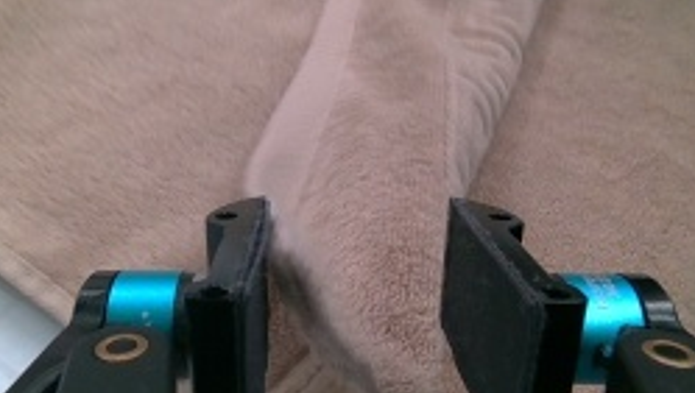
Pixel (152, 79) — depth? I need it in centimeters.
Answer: Its depth is about 23.0 cm.
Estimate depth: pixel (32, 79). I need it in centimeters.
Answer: I'd estimate 21.6 cm.
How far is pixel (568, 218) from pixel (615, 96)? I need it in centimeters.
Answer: Estimated: 8.2 cm.
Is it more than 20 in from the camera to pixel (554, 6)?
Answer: no
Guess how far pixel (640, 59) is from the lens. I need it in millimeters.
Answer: Roughly 307 mm from the viewpoint.
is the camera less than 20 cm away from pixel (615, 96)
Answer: no
